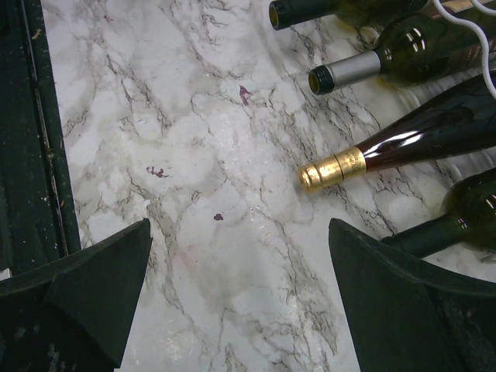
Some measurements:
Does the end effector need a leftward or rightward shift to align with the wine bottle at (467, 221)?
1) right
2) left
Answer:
1
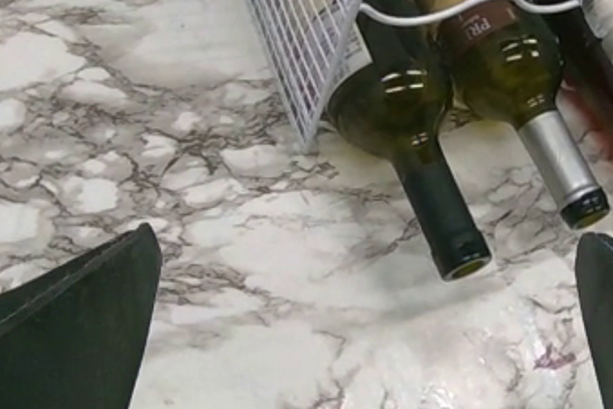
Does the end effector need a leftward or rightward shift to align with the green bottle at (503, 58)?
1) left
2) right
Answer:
2
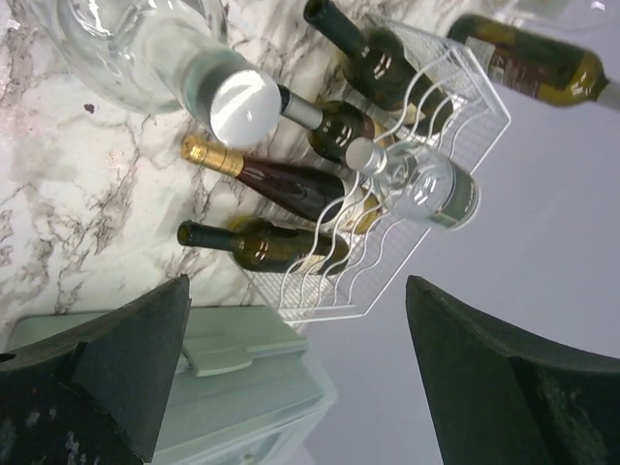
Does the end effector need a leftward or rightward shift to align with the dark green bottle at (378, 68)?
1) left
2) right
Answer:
2
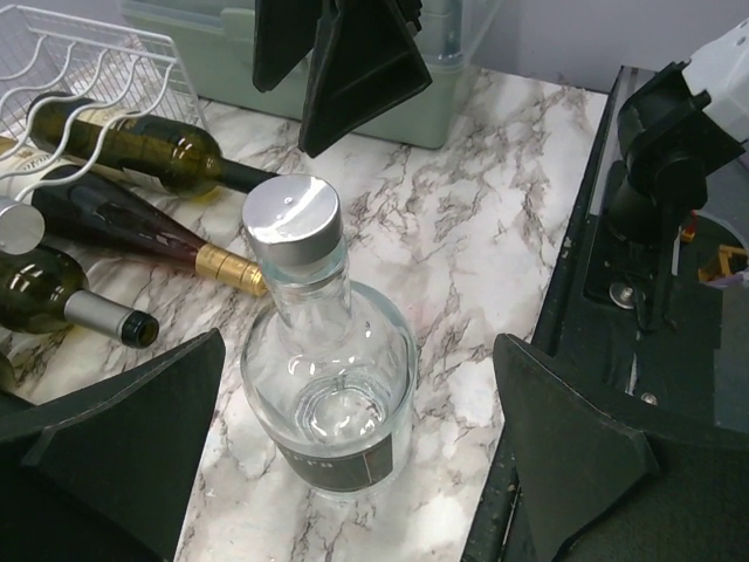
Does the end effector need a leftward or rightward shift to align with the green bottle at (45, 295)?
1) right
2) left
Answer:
2
